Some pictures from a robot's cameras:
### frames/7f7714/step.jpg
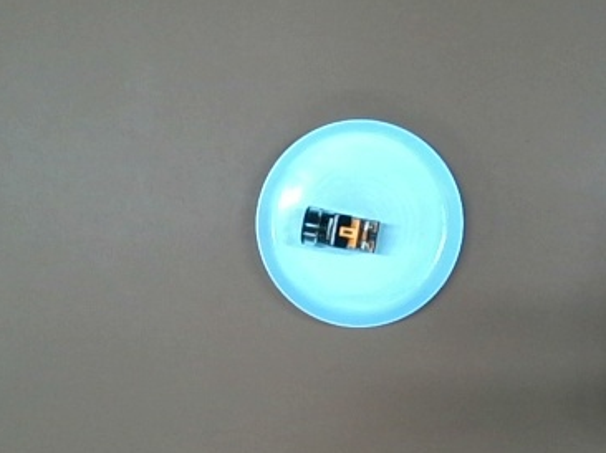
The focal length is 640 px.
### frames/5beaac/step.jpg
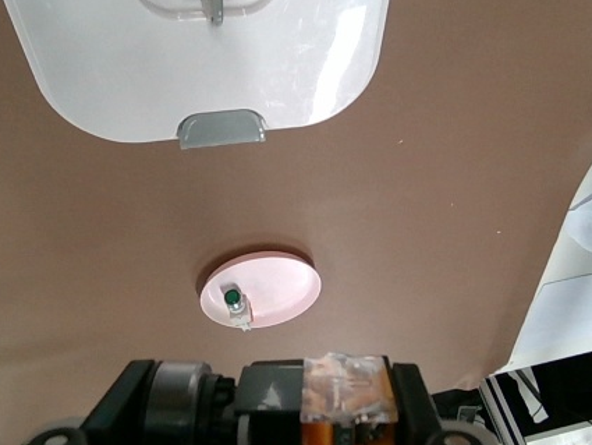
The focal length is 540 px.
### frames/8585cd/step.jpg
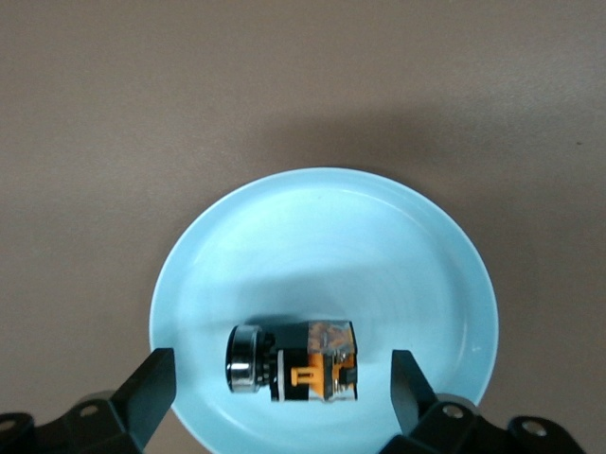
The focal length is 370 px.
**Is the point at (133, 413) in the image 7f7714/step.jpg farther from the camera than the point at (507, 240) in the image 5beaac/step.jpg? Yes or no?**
No.

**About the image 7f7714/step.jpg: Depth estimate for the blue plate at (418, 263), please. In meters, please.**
Approximately 0.584 metres.

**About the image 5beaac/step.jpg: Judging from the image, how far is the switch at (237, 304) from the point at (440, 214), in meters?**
Approximately 0.328 metres.

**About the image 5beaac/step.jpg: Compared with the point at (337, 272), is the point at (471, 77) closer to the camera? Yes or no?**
Yes.

